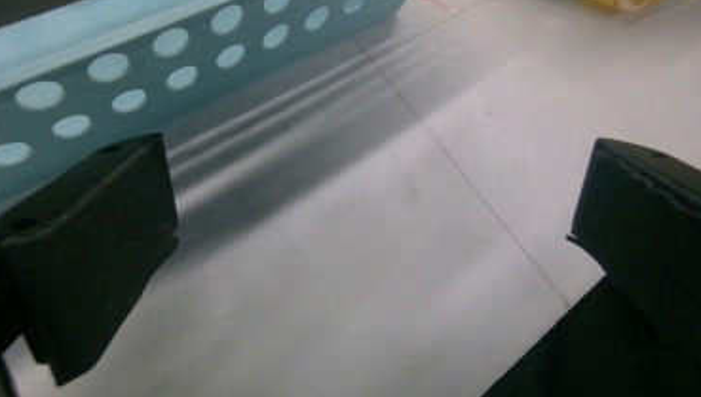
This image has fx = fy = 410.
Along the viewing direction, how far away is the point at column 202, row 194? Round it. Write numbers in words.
five inches
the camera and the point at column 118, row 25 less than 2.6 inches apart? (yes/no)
no
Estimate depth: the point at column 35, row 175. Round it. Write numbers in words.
four inches
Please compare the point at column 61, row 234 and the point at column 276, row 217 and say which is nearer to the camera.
the point at column 61, row 234
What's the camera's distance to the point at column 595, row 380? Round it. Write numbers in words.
five inches
